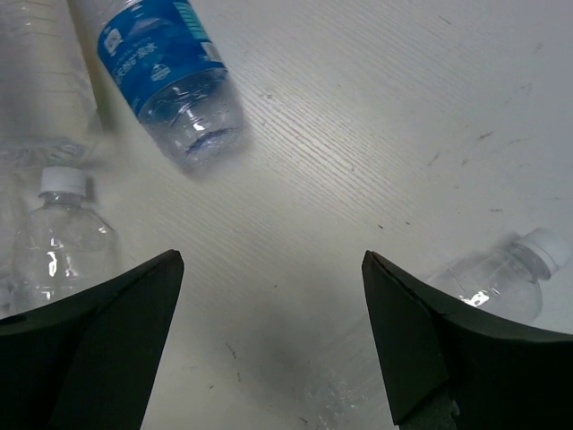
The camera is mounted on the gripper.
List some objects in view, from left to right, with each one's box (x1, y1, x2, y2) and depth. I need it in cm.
clear plastic bottle: [0, 0, 101, 171]; 23.1 cm
clear plastic bottle: [11, 167, 116, 314]; 29.5 cm
clear plastic bottle: [74, 0, 244, 170]; 23.9 cm
clear plastic bottle: [428, 228, 571, 323]; 28.0 cm

